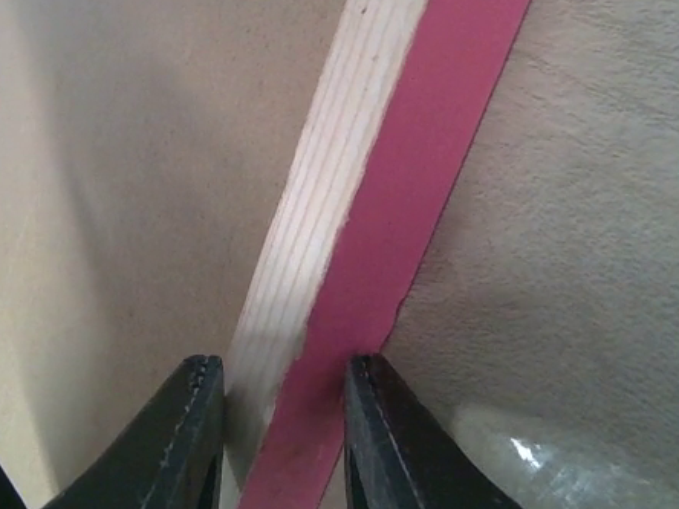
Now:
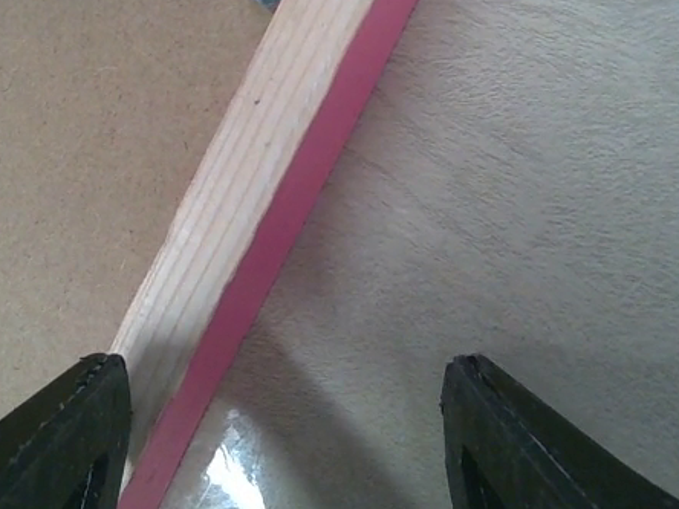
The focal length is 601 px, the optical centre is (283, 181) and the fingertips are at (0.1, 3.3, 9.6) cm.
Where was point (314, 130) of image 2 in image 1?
[426, 35]
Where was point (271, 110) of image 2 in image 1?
[377, 18]
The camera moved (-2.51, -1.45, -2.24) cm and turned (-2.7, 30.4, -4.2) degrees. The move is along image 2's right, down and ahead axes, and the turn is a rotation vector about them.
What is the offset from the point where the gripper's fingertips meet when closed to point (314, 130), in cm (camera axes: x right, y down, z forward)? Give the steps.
Match in image 1: (426, 35)
Lens distortion: small
With the camera's turn undone = (426, 35) rotated by (2.7, -30.4, 4.2) degrees = (111, 1)
Shift in x = 111 - 314 = -203 px
Pixels from centre = 111 - 283 = -172 px
Depth = (focal length · move right - pixels from centre · move ahead) / shift = (601 · (-2.51) - (-172) · (-2.24)) / (-203) = (-1508.51 - 385.28) / (-203) = -1893.79 / (-203) = 9.3 cm
Right of the camera = (x - centre x) · depth / focal length = (314 - 283) · 9.3 / 601 = 0.5 cm
Down from the camera = (y - centre y) · depth / focal length = (130 - 181) · 9.3 / 601 = -0.8 cm
From the fingertips = (right, down, depth) - fingertips = (0.5, -0.8, 9.3) - (0.1, 3.3, 9.6) = (0.4, -4.1, -0.3) cm
Between the fingers? no
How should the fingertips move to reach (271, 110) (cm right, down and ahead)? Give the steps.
Match in image 1: (377, 18)
Lens distortion: small
With the camera's turn undone = (377, 18) rotated by (2.7, -30.4, 4.2) degrees = (60, -28)
Shift in x = 60 - 271 = -211 px
Pixels from centre = 60 - 283 = -223 px
Depth = (focal length · move right - pixels from centre · move ahead) / shift = (601 · (-2.51) - (-223) · (-2.24)) / (-211) = (-1508.51 - 499.52) / (-211) = -2008.03 / (-211) = 9.5 cm
Right of the camera = (x - centre x) · depth / focal length = (271 - 283) · 9.5 / 601 = -0.2 cm
Down from the camera = (y - centre y) · depth / focal length = (110 - 181) · 9.5 / 601 = -1.1 cm
From the fingertips = (right, down, depth) - fingertips = (-0.2, -1.1, 9.5) - (0.1, 3.3, 9.6) = (-0.3, -4.4, -0.1) cm
Between the fingers? no
